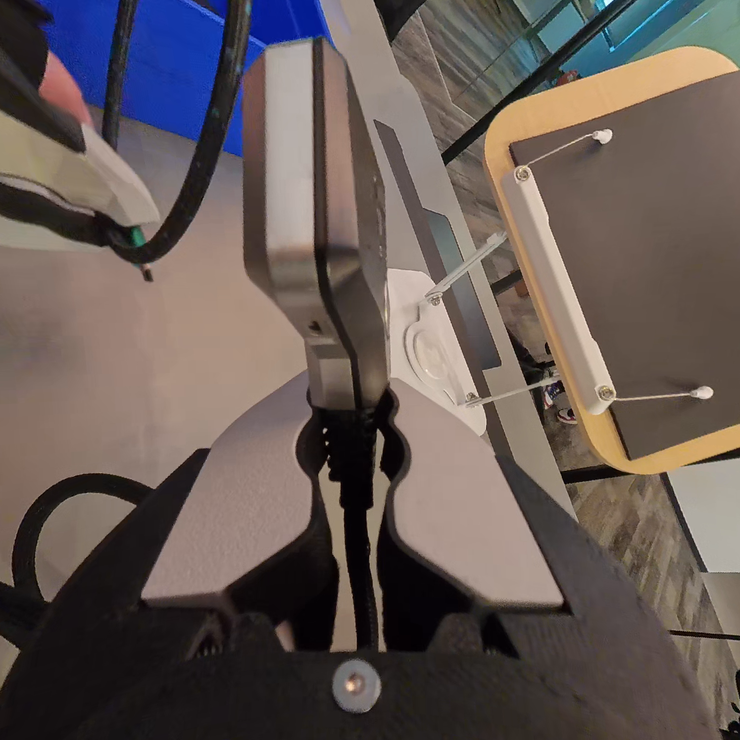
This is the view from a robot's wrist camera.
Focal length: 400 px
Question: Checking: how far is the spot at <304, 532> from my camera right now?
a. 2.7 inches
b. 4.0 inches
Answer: a

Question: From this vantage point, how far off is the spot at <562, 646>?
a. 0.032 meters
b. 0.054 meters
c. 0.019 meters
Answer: b

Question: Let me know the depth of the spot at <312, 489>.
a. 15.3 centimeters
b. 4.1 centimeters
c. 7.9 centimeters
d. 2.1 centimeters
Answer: c

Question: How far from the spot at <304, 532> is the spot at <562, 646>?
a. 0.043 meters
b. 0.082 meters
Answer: a

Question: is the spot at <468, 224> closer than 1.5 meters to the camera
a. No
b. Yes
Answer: a

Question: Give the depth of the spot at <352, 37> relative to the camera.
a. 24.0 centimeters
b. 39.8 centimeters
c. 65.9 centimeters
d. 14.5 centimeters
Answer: c

